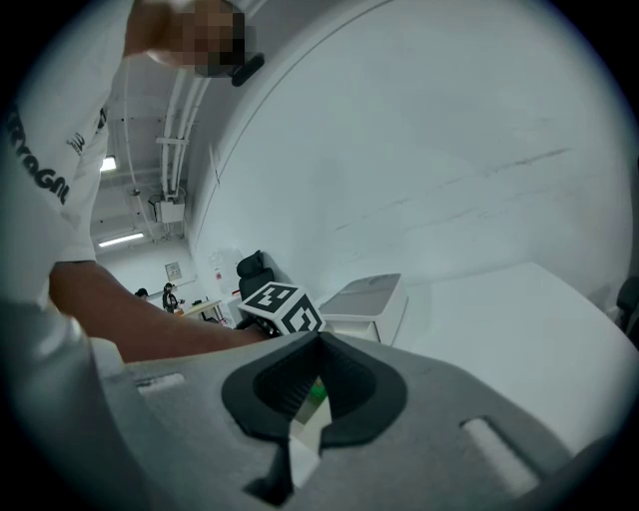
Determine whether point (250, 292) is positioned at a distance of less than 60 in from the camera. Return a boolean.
true
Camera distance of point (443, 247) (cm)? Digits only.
43
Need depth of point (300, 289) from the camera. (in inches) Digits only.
7
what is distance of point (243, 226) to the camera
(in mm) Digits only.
1231
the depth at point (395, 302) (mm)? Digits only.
341
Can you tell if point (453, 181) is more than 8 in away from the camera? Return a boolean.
true
